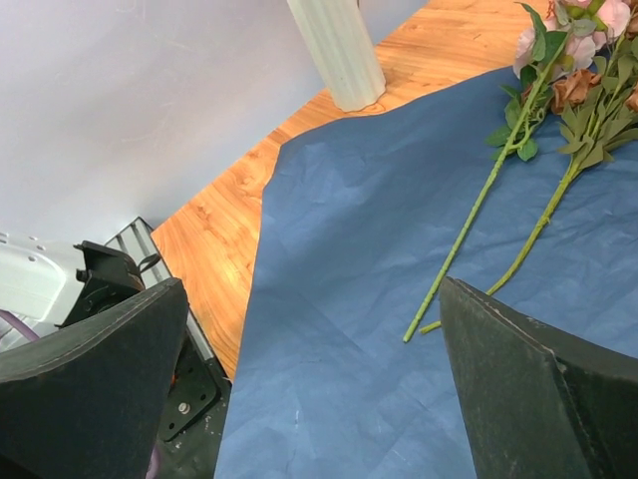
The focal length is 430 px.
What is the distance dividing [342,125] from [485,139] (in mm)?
200

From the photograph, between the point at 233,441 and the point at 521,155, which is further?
the point at 521,155

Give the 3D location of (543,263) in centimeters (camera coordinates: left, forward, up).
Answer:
(-19.0, 36.3, -2.1)

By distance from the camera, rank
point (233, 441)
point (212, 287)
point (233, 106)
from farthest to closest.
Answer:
point (233, 106)
point (212, 287)
point (233, 441)

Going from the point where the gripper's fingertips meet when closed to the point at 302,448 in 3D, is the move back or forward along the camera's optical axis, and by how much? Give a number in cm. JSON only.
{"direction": "forward", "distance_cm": 19.5}

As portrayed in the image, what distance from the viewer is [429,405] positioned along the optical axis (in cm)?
33.2

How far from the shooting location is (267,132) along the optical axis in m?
0.75

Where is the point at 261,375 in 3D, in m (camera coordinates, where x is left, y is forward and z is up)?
(0.053, 0.397, -0.126)

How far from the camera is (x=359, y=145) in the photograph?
562mm

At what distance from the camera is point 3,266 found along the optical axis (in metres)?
0.33

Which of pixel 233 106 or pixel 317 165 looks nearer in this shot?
pixel 317 165

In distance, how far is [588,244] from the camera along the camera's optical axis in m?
0.35

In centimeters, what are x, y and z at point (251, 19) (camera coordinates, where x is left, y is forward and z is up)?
(10.5, 65.8, 34.2)

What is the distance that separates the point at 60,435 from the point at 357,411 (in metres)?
0.30

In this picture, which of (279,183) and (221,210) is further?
(221,210)

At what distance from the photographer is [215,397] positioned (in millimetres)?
413

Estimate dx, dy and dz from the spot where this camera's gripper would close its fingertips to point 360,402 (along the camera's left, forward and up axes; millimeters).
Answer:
(-42, 206, -118)

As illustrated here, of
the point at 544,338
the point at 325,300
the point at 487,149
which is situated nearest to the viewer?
the point at 544,338

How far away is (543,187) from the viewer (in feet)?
1.34

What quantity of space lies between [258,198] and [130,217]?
253 millimetres

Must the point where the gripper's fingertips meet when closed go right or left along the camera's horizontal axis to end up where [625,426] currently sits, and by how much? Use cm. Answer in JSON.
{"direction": "right", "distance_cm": 5.1}

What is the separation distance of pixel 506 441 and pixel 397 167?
0.43 m

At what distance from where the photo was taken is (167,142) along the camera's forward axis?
0.68 metres

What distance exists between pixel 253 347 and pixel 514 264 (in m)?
0.25

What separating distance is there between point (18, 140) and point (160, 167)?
0.20 metres

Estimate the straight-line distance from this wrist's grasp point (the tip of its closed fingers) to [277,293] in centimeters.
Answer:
31.5

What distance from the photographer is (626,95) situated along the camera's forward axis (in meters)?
0.41
